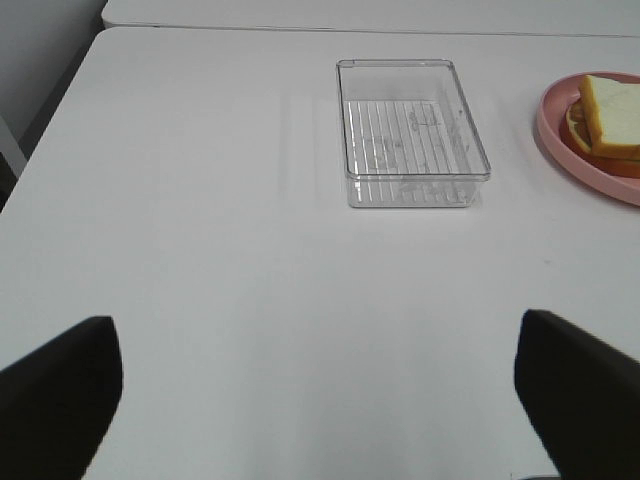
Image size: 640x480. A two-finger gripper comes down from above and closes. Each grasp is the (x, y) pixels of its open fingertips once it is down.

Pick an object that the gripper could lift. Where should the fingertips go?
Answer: [[330, 144], [352, 143]]

